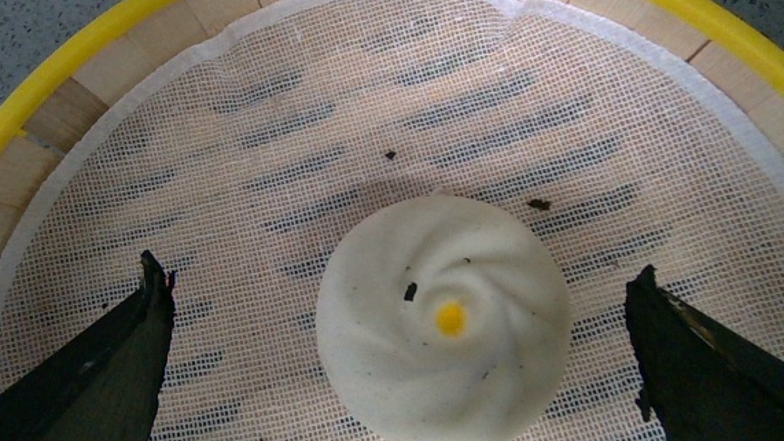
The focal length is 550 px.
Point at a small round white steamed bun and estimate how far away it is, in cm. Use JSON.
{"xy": [444, 305], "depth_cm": 10.7}
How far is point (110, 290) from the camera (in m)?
0.150
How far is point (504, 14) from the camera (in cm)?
14.8
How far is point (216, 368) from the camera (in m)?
0.143
